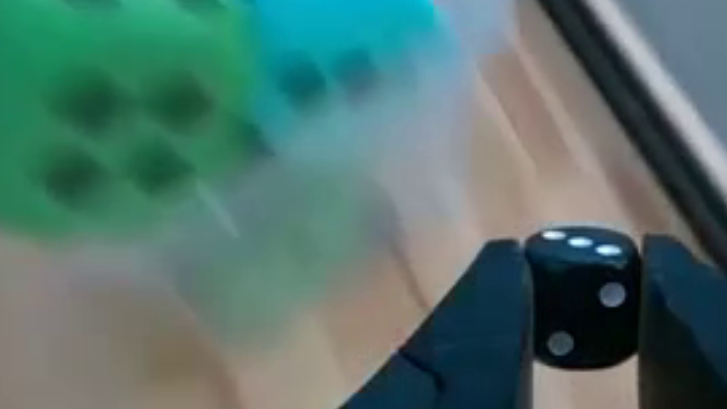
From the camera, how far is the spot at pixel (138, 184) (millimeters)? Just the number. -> 279
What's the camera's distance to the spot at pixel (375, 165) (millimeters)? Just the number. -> 372
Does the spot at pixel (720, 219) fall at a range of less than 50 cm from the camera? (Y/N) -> Y
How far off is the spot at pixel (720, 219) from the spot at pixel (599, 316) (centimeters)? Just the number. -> 34.4
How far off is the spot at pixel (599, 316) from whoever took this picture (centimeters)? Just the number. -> 10.4
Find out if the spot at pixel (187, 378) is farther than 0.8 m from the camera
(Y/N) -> N
